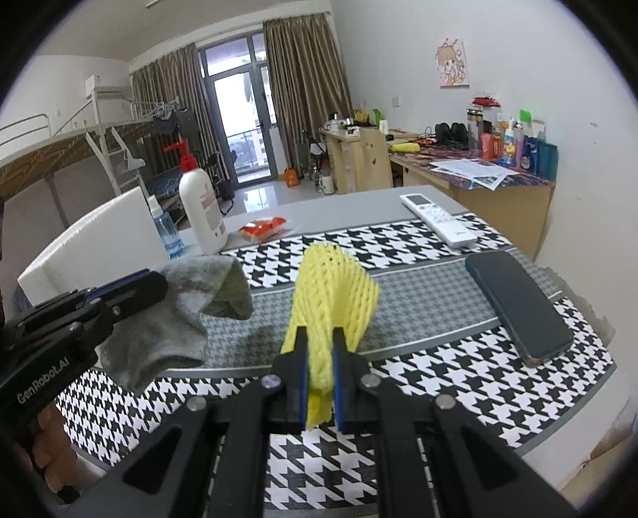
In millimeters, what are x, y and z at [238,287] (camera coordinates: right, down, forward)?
(-58, 11, 166)

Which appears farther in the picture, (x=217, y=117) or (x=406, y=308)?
(x=217, y=117)

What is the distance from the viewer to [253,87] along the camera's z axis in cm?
287.0

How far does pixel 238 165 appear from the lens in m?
3.58

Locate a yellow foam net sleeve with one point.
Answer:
(331,291)

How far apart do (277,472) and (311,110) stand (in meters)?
3.85

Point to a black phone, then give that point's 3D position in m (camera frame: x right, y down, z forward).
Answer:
[518,303], at (0.205, 0.033, 0.188)

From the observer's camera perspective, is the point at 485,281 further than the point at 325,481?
Yes

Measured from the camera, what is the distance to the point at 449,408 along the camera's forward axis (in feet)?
0.20

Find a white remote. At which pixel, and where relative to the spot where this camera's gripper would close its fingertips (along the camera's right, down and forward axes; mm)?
(439,219), offset (179, -115, 203)

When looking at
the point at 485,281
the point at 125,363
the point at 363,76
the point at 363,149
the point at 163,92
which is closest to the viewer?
the point at 125,363

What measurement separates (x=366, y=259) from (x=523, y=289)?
0.20m

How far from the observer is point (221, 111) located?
9.906 ft

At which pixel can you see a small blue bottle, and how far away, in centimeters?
(166, 233), 38.9 centimeters

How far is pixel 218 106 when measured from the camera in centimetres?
294.6

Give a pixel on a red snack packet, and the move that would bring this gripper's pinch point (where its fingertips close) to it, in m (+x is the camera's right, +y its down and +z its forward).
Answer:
[261,229], offset (-0.095, -0.105, 0.255)

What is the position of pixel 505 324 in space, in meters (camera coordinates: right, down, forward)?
(0.178, 0.051, 0.180)

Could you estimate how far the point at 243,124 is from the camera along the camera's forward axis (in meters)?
3.21

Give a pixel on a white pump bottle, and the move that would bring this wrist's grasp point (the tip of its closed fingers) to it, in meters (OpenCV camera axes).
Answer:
[201,203], offset (-0.186, -0.143, 0.212)

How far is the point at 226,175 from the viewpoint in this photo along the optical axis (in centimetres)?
346.3

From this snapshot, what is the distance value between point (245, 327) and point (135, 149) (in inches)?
166.26

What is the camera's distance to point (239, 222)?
0.48 meters
